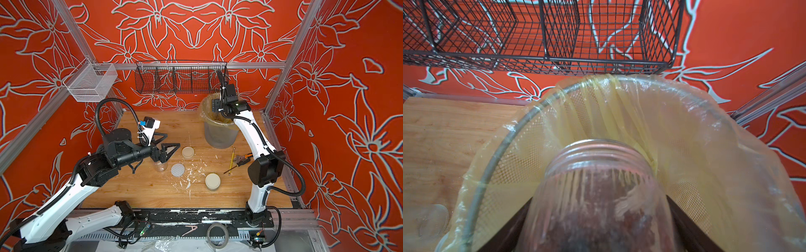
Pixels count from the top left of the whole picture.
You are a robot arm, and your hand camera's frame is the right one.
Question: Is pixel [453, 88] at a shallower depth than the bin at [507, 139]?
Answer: no

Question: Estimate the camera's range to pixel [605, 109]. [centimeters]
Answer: 18.7 centimeters

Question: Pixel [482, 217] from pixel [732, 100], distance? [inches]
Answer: 23.4 inches

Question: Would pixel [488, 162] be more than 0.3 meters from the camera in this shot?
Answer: no

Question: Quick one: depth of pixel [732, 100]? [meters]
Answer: 0.422 meters

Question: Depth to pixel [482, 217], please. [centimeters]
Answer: 11.2 centimeters

